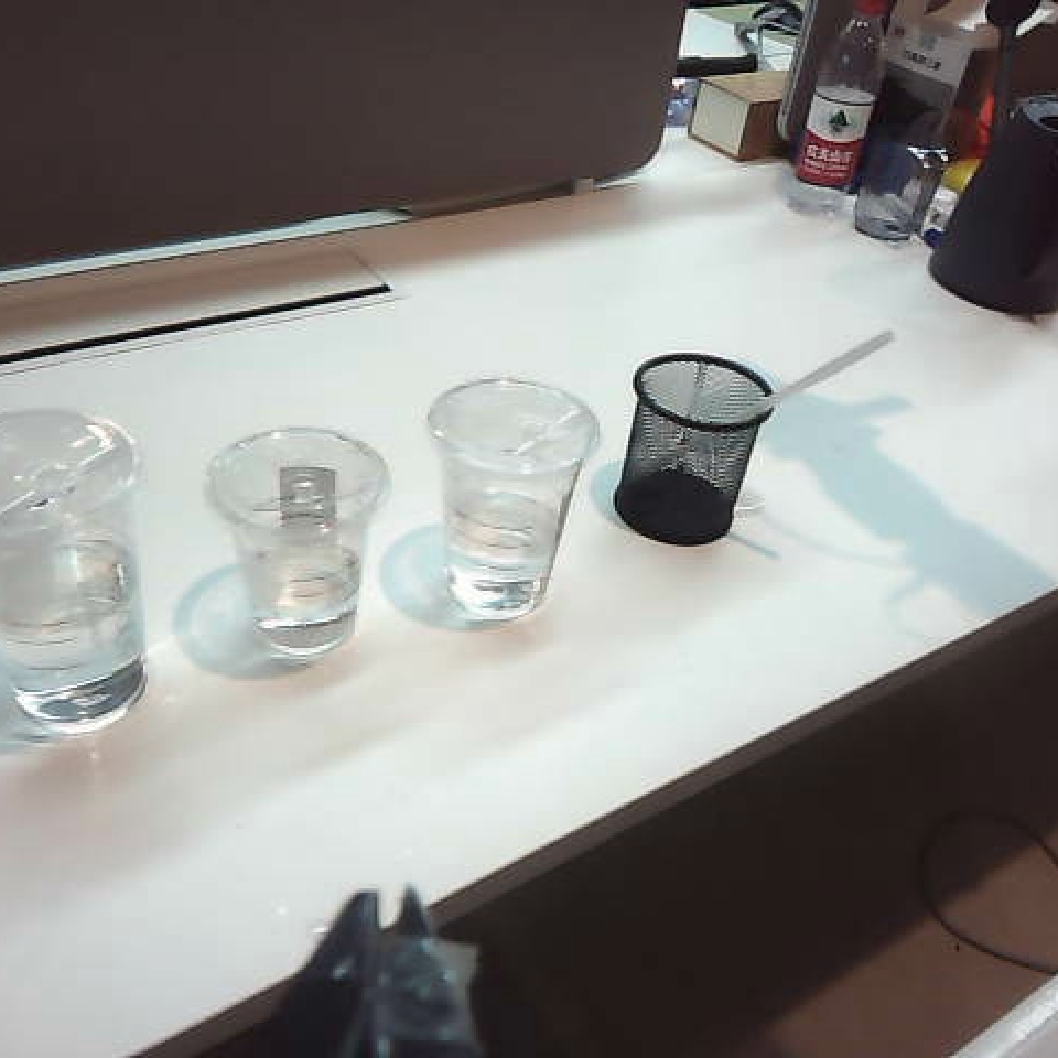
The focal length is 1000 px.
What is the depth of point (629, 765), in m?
0.533
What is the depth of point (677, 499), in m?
0.663
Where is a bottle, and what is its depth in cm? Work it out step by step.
Pixel: (849, 76)
Edge pixels: (814, 97), (869, 113)
Size in pixels = sqrt((869 - 814)^2 + (113 - 97)^2) = 57 px
Real size ≈ 6.1 cm
Distance from the camera = focal length * real size / size in pixels = 1000 * 6.1 / 57 = 107.0 cm
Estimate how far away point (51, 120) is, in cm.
82.8
